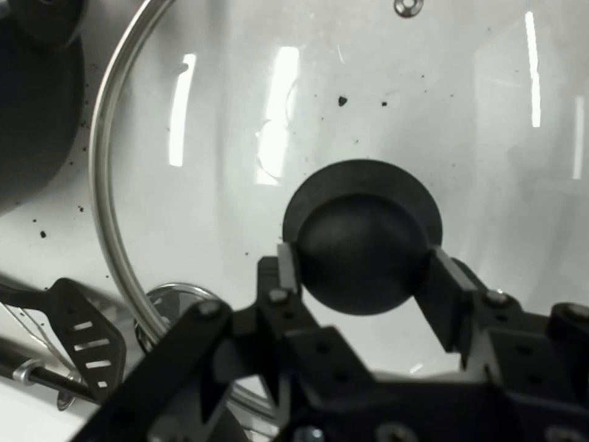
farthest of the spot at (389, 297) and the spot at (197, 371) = The spot at (389, 297).
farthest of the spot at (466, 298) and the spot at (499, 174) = The spot at (499, 174).
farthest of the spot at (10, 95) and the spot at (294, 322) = The spot at (10, 95).
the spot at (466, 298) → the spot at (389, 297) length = 3.9 cm.
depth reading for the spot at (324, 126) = 29.6 cm.
